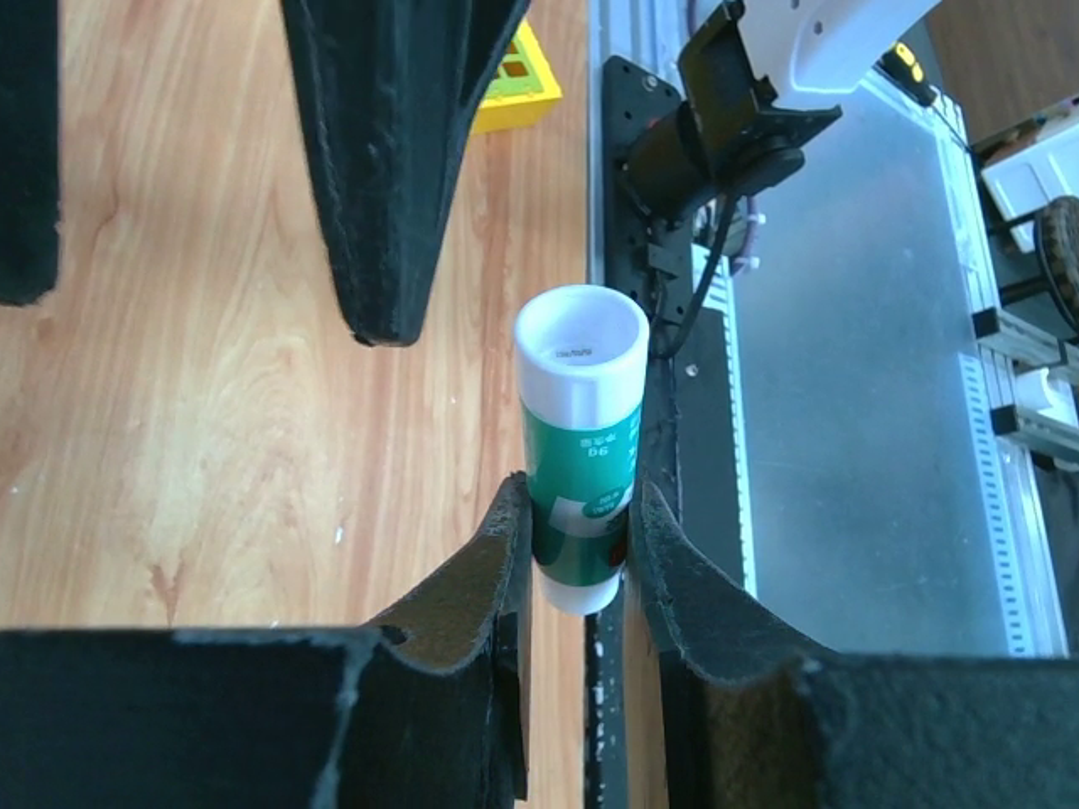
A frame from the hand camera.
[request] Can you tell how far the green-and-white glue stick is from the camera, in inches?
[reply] About 4.1 in from the camera.
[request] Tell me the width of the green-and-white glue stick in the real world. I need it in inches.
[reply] Approximately 0.7 in.
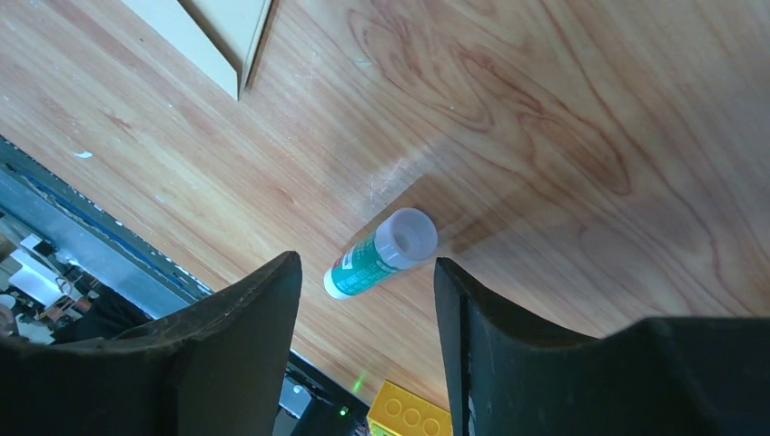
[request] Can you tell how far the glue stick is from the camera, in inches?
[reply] About 5.2 in from the camera.
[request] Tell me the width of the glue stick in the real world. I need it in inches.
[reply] Approximately 0.7 in.
